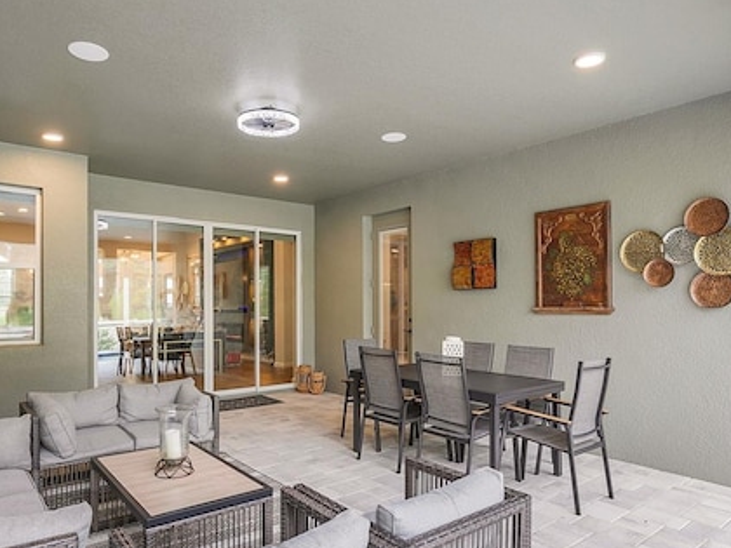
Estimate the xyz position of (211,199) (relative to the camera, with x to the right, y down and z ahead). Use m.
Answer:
(-2.11, -1.01, 6.97)

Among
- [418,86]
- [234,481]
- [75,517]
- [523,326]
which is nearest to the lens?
[75,517]

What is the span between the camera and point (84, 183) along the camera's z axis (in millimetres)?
5163

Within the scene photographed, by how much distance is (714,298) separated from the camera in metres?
3.94

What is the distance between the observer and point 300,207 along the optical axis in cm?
789

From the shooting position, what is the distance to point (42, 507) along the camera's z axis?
90.4 inches

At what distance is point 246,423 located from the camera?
18.0ft

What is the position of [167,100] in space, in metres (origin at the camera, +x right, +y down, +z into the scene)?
(-1.48, -1.29, 3.84)

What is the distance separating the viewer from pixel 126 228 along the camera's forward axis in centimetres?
630

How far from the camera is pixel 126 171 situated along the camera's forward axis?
5872mm

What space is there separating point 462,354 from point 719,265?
76.6 inches

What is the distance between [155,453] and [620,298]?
381 cm

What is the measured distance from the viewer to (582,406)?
11.3 feet

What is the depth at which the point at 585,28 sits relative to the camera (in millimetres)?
3015

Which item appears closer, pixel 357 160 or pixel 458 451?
pixel 458 451

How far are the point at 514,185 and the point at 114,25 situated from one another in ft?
12.4

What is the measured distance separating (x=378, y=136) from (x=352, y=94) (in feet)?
3.27

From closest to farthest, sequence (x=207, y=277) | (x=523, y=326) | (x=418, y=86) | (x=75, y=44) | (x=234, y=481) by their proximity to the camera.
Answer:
(x=234, y=481) < (x=75, y=44) < (x=418, y=86) < (x=523, y=326) < (x=207, y=277)

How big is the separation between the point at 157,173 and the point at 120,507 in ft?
13.3

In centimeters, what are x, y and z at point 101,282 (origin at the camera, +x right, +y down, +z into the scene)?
(-323, 11, 611)

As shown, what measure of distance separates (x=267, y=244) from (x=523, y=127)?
421cm

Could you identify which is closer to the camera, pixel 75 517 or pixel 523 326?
pixel 75 517
